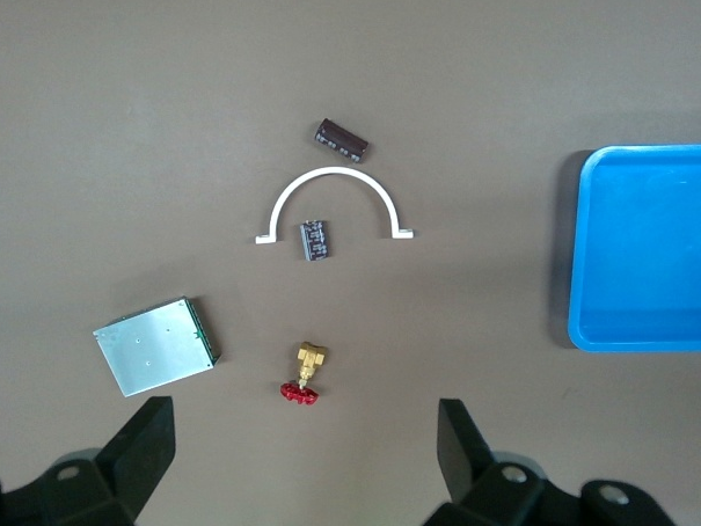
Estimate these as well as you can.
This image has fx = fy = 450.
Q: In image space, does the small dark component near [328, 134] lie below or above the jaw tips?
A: In the camera image, the small dark component near [328, 134] is above the jaw tips.
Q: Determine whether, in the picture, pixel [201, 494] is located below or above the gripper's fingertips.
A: Pixel [201, 494] appears below the gripper's fingertips in the picture.
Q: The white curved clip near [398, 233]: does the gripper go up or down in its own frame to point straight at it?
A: For pointing at the white curved clip near [398, 233], the required vertical shift in gripper coordinates is up.
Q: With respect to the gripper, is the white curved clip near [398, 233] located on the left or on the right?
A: I'm going with right.
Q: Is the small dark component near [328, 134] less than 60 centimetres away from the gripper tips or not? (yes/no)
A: yes
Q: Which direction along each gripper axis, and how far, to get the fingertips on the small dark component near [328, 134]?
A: Move 0.3 centimetres right, 16.9 centimetres up and 38.7 centimetres forward.
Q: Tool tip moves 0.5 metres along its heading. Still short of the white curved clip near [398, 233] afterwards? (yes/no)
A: no
